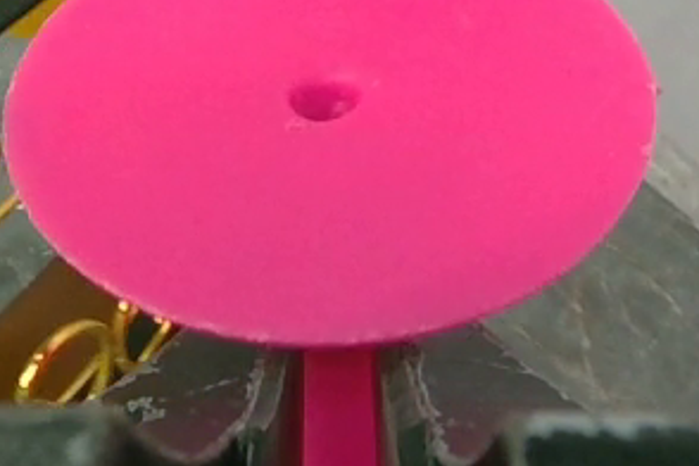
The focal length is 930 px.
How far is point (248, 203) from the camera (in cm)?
9.6
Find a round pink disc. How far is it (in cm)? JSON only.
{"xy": [317, 122], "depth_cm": 11.4}
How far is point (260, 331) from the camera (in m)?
0.085
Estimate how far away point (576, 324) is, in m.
0.401
